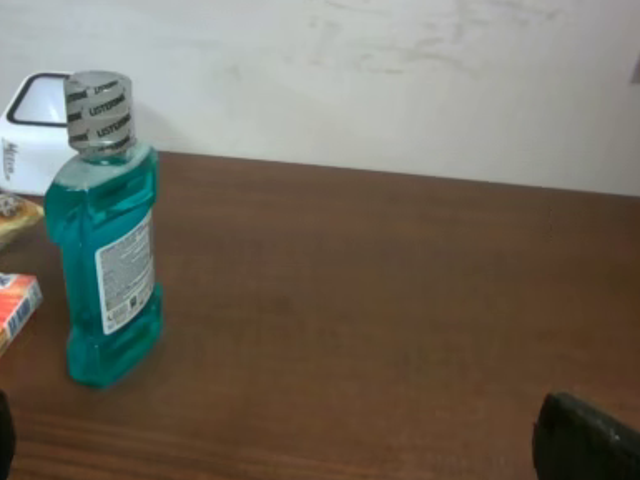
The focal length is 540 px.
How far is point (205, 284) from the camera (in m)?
0.414
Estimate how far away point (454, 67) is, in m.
0.564
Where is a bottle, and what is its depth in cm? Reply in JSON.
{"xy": [103, 188], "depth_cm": 26.2}
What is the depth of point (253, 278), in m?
0.427
